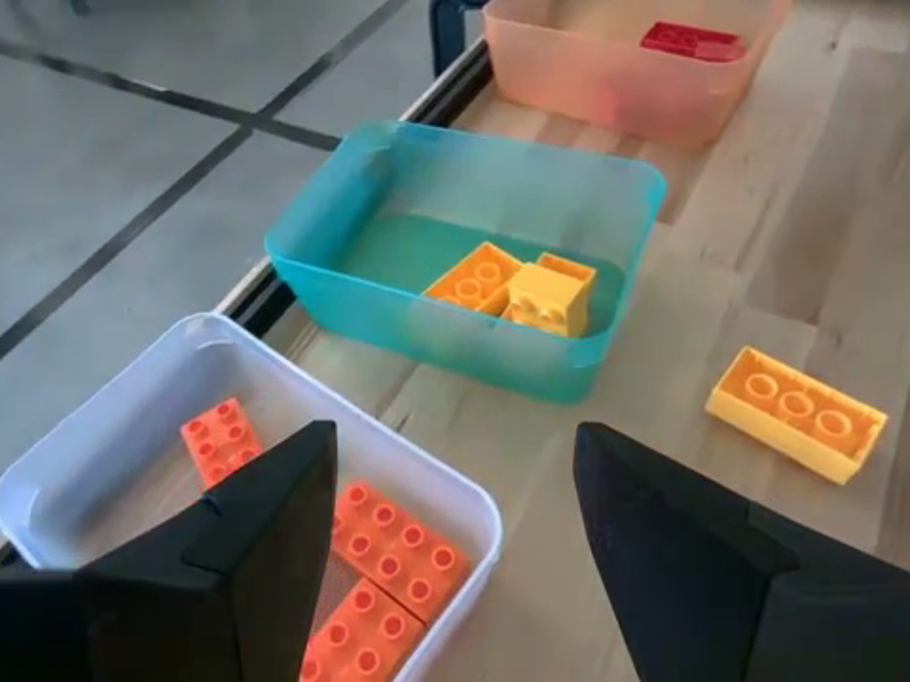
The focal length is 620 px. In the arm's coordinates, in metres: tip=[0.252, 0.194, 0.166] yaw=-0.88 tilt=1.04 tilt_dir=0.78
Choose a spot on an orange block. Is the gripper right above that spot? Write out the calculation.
Orange block: pixel (395, 550)
Where the gripper would land: (504, 670)
Offset right in the picture ≈ -0.041 m
Offset up in the picture ≈ 0.043 m
Picture right, in the arm's axes = (cos(yaw), sin(yaw)) = (cos(-0.88), sin(-0.88)) = (0.637, -0.771)
Picture up, in the arm's axes = (-sin(yaw), cos(yaw)) = (0.771, 0.637)
Move = offset right × picture right + offset up × picture up = -0.041 × (0.637, -0.771) + 0.043 × (0.771, 0.637) = (0.007, 0.059) m
New position = tip + move = (0.252, 0.194) + (0.007, 0.059) = (0.259, 0.253) m
Length of the move = √(0.007² + 0.059²) = 0.059 m
Lined up (within 0.02 m)? 0.059 ≥ 0.02, so no
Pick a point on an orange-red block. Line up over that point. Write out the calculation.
Orange-red block: pixel (218, 434)
Where the gripper would land: (504, 670)
Offset right in the picture ≈ -0.132 m
Offset up in the picture ≈ 0.106 m
Picture right, in the arm's axes = (cos(yaw), sin(yaw)) = (cos(-0.88), sin(-0.88)) = (0.637, -0.771)
Picture up, in the arm's axes = (-sin(yaw), cos(yaw)) = (0.771, 0.637)
Move = offset right × picture right + offset up × picture up = -0.132 × (0.637, -0.771) + 0.106 × (0.771, 0.637) = (-0.002, 0.169) m
New position = tip + move = (0.252, 0.194) + (-0.002, 0.169) = (0.250, 0.363) m
Length of the move = √((-0.002)² + 0.169²) = 0.169 m
Lined up already (within 0.02 m)? 0.169 ≥ 0.02, so no
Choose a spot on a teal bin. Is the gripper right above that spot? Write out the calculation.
Teal bin: pixel (419, 190)
Where the gripper would land: (504, 670)
Offset right in the picture ≈ -0.028 m
Offset up in the picture ≈ 0.285 m
Picture right, in the arm's axes = (cos(yaw), sin(yaw)) = (cos(-0.88), sin(-0.88)) = (0.637, -0.771)
Picture up, in the arm's axes = (-sin(yaw), cos(yaw)) = (0.771, 0.637)
Move = offset right × picture right + offset up × picture up = -0.028 × (0.637, -0.771) + 0.285 × (0.771, 0.637) = (0.202, 0.203) m
New position = tip + move = (0.252, 0.194) + (0.202, 0.203) = (0.454, 0.397) m
Length of the move = √(0.202² + 0.203²) = 0.286 m
Lined up (within 0.02 m)? 0.286 ≥ 0.02, so no
